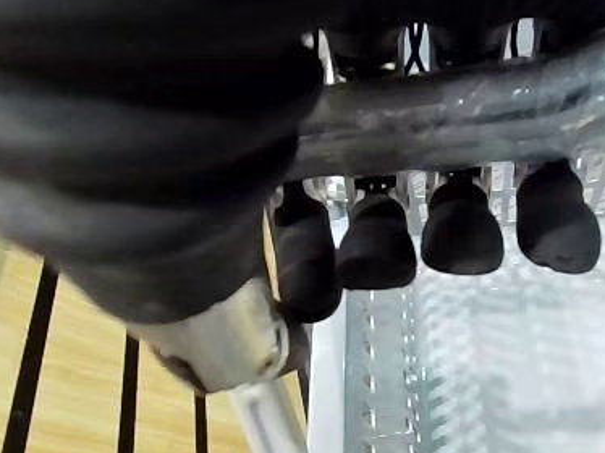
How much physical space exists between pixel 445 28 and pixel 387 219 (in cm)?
5.3

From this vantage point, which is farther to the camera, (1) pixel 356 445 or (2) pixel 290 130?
(1) pixel 356 445

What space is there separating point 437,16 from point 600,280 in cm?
33.0

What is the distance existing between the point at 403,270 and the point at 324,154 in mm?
40

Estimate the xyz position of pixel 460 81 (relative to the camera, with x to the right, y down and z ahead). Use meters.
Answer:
(0.030, -0.028, 0.091)

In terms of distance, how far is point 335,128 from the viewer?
10.0 cm

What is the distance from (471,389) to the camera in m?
0.321

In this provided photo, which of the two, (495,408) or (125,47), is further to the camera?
(495,408)

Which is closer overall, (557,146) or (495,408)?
(557,146)

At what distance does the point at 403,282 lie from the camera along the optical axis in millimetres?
127

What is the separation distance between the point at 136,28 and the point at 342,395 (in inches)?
7.33

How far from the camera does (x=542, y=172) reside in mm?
109

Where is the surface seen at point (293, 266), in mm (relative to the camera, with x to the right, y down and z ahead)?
(-2, 10, 122)

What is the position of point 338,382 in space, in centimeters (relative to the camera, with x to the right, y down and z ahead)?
(1.6, 6.8, 20.9)

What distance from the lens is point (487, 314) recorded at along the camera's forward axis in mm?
344

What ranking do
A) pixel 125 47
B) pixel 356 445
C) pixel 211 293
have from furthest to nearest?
pixel 356 445
pixel 211 293
pixel 125 47

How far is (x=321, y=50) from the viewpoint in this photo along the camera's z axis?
0.328 ft

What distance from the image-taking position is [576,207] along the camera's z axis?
10.4 centimetres

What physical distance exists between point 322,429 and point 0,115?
6.99 inches

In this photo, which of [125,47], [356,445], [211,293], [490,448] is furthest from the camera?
[490,448]

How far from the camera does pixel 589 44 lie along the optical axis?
80 mm

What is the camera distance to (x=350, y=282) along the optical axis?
0.127m

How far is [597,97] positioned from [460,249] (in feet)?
0.158
